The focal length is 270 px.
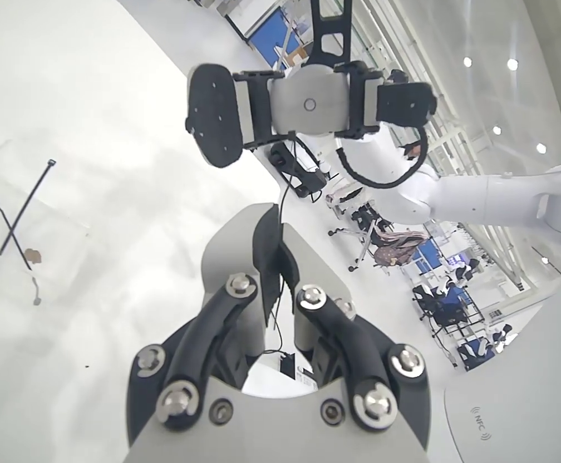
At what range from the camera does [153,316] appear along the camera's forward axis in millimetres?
255

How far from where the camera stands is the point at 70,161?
271 millimetres

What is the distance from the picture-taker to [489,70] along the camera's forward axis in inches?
158.87

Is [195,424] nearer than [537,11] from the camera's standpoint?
Yes

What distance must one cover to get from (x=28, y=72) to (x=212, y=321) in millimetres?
400

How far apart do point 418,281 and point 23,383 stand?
17.453ft

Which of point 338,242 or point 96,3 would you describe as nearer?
point 96,3

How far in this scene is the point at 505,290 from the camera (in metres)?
4.958

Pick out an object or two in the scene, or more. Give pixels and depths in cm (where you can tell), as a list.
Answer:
- small brown scrap [34, 255]: 20.0 cm
- thin black zip tie [287, 186]
- clear flat tray [55, 232]

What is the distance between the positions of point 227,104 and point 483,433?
0.429m

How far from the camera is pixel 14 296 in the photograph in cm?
17.6

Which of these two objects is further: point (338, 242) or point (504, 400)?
point (338, 242)

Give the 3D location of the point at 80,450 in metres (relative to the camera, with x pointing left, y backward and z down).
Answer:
(0.130, -0.162, 0.142)

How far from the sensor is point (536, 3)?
307.8 centimetres

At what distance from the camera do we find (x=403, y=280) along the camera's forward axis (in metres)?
4.644

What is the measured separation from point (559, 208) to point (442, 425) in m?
0.355

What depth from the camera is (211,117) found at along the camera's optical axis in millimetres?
153

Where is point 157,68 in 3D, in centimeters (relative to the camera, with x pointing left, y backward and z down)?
(26.2, -54.1, -34.8)
